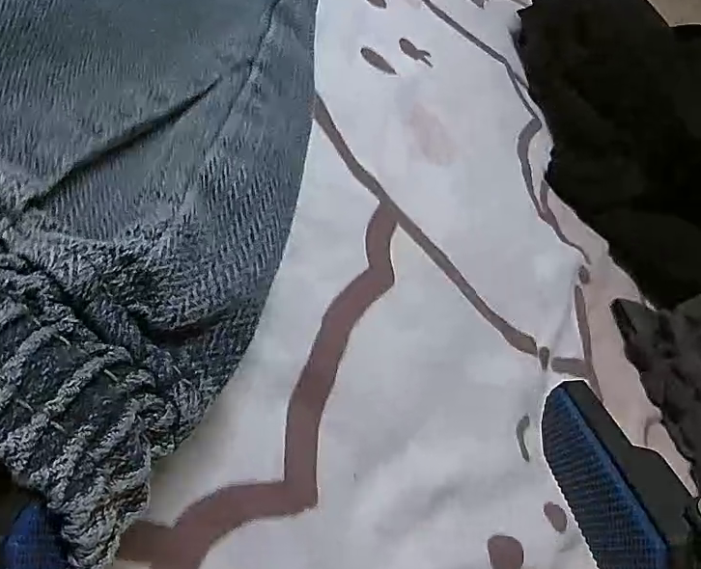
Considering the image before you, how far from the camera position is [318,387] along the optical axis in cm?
20.7

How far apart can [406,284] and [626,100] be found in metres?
0.330

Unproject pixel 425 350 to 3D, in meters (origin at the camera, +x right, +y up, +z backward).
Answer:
(0.032, -0.028, -0.253)

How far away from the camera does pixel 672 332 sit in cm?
40.9

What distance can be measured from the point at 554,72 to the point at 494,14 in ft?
0.308

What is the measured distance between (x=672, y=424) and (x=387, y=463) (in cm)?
28.8

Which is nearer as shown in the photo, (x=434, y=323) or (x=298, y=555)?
(x=298, y=555)

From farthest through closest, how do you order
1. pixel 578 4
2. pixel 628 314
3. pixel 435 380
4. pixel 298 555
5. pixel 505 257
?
pixel 578 4, pixel 628 314, pixel 505 257, pixel 435 380, pixel 298 555

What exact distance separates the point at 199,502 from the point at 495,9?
54.9cm

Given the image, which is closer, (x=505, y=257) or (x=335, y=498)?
(x=335, y=498)

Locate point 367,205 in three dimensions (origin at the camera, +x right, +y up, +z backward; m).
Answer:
(0.008, 0.036, -0.272)

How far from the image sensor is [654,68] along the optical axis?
46.2cm

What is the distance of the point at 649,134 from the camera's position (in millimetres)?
453

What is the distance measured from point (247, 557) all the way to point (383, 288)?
0.129 m

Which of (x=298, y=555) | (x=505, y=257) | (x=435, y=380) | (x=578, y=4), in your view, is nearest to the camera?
(x=298, y=555)

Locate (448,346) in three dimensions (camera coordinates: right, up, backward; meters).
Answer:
(0.043, -0.028, -0.263)

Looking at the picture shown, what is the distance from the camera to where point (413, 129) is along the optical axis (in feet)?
1.086

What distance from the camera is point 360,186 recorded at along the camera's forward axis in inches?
10.83

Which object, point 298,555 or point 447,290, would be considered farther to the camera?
point 447,290

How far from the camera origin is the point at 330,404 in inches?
8.14

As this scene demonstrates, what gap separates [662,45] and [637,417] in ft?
1.138

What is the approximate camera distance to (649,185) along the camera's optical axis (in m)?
0.454

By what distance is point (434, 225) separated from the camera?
30.0 cm
